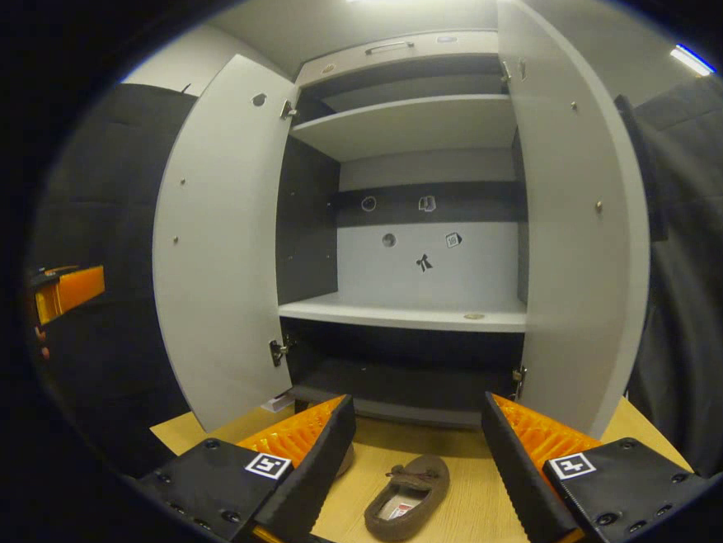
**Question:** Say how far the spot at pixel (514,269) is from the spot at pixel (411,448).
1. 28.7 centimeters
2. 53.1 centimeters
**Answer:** 2. 53.1 centimeters

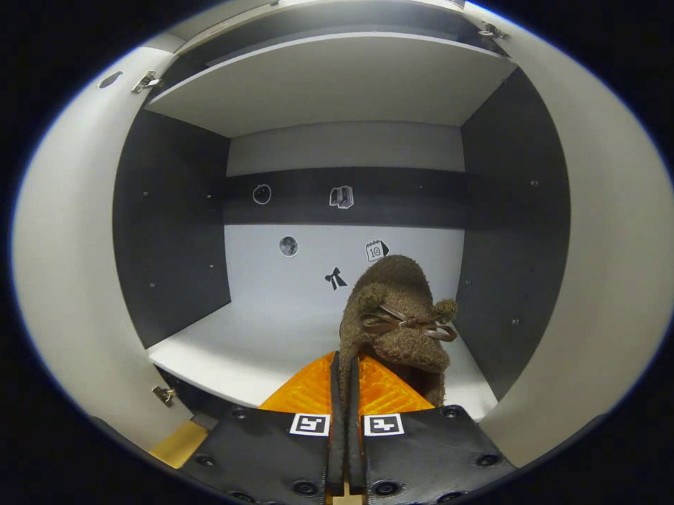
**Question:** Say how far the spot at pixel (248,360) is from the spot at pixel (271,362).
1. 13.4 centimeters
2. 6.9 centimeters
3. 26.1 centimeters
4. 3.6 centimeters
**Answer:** 4. 3.6 centimeters

